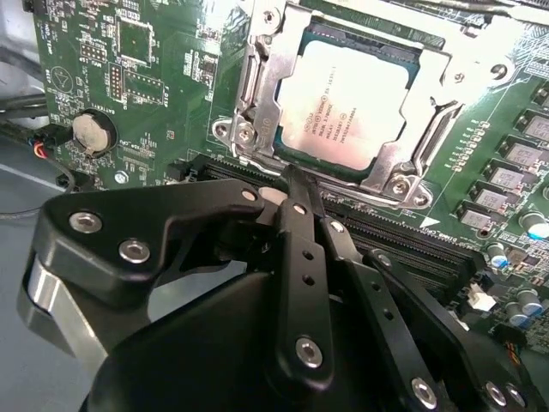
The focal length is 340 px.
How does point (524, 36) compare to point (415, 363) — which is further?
point (524, 36)

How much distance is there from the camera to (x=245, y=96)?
0.14 metres

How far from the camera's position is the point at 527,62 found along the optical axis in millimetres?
114

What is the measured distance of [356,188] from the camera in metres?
0.15

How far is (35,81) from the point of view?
19.1 centimetres

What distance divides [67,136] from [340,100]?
0.14 metres

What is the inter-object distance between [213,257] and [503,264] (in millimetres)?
127

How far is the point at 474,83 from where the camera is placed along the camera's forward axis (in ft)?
0.39

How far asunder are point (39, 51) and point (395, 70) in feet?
0.54

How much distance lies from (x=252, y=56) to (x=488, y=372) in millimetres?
126

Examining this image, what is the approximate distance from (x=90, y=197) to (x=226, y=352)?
46 millimetres

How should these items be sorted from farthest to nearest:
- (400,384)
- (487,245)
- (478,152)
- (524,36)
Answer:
(487,245) > (478,152) > (524,36) > (400,384)

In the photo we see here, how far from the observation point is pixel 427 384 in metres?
0.07

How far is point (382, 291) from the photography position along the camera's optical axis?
0.09 m

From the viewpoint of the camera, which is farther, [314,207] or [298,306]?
[314,207]

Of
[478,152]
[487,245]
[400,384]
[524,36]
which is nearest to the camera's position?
[400,384]

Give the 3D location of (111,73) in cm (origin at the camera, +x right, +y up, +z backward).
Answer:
(-7.6, 6.1, -15.8)

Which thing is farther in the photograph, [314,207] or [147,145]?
[147,145]

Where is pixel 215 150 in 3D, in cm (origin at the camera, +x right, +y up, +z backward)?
(-2.8, 2.6, -16.5)

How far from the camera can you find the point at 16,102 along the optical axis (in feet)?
0.63

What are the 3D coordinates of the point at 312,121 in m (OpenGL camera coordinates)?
(0.016, 0.033, -0.137)

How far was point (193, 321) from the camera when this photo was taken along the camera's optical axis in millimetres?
67

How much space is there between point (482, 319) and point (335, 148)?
0.409ft
